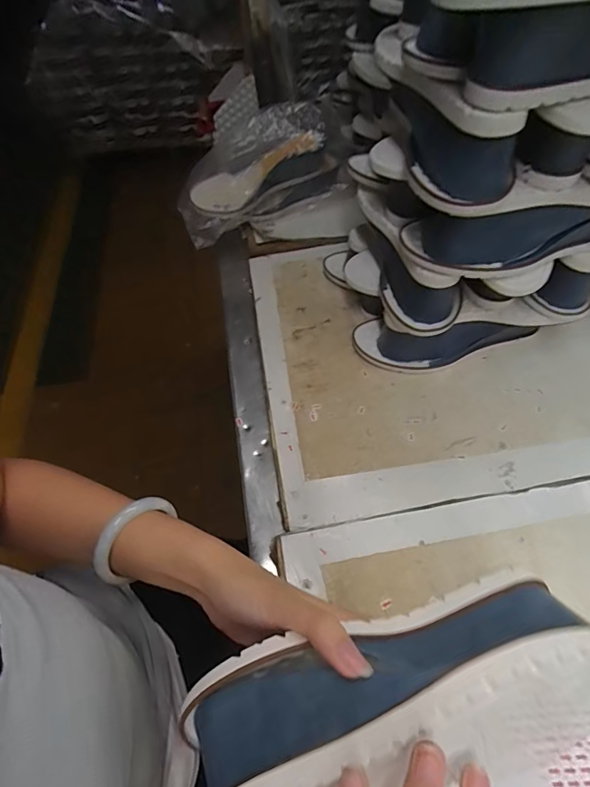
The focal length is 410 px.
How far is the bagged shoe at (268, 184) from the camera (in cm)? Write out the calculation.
Edges: (178, 209), (326, 120)
Real span across the view ≈ 27.3 cm
Apparent span = √((326 − 178)² + (209 − 120)²) = 173 px
Depth = focal length × real span / apparent span = 410 × 27.3 / 173 = 64.7 cm
